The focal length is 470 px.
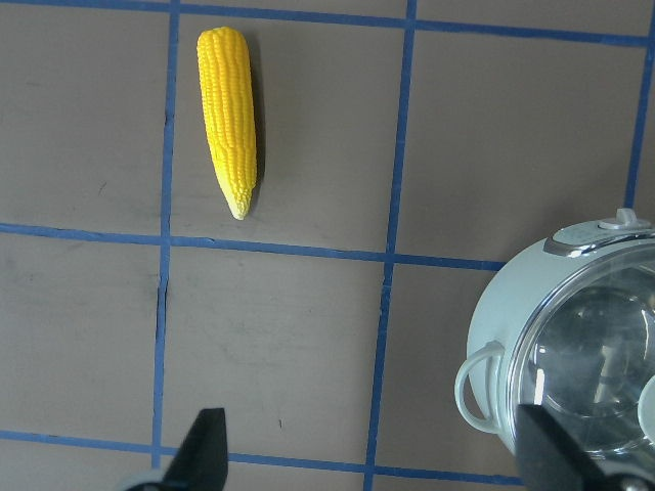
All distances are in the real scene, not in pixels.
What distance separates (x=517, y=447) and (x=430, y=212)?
0.367 metres

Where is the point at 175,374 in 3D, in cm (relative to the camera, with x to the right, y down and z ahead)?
(-17.2, 14.3, 52.1)

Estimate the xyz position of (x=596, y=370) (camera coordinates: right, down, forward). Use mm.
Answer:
(254, 121, 454)

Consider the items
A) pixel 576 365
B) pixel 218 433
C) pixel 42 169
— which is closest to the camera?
pixel 218 433

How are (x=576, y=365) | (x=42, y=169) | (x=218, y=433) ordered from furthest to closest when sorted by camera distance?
(x=42, y=169)
(x=576, y=365)
(x=218, y=433)

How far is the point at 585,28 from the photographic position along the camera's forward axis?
0.472m

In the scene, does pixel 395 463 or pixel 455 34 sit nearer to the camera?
pixel 455 34

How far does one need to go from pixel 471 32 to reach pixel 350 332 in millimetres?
334

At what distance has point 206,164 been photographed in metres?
0.498

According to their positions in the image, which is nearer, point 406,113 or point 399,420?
point 406,113

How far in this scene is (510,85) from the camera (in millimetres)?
480

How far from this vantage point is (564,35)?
0.473 m

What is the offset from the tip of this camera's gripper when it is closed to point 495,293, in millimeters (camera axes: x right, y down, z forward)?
(141, -13, 281)

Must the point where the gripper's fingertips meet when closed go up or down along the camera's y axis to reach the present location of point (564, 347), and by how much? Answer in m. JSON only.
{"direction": "down", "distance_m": 0.041}

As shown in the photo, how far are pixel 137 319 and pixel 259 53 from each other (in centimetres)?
31.1

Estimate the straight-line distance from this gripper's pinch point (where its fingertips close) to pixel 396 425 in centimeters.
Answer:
38.9

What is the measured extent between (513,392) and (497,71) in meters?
0.312

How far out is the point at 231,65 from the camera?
444mm

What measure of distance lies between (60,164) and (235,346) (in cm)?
26.9

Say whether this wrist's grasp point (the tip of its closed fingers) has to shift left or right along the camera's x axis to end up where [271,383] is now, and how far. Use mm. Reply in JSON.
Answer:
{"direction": "left", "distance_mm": 78}

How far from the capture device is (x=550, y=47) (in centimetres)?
47.5

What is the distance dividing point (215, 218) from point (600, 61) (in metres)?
0.425

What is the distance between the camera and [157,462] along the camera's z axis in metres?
0.533

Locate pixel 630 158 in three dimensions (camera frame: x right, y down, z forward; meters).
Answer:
(0.307, -0.089, 0.484)

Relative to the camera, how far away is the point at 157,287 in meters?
0.512

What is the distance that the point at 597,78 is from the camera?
18.78 inches
